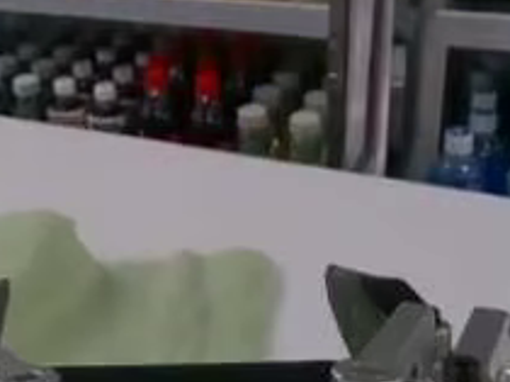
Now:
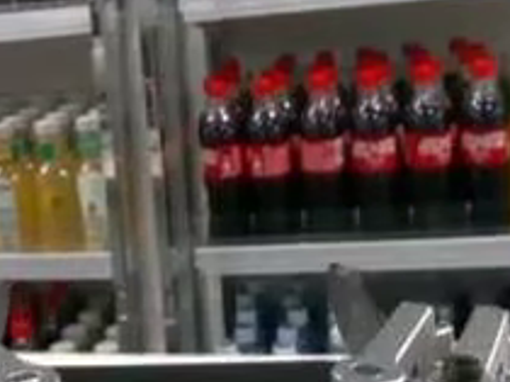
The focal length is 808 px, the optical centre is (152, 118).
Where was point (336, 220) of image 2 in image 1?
out of view
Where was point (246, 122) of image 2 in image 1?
out of view
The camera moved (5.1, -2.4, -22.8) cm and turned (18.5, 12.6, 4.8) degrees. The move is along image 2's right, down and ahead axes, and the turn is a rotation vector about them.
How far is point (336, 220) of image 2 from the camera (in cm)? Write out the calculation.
Match in image 1: out of view, so can't triangulate
Depth by eye ≈ 110.2 cm
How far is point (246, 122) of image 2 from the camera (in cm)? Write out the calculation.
Match in image 1: out of view, so can't triangulate
Depth by eye ≈ 113.1 cm
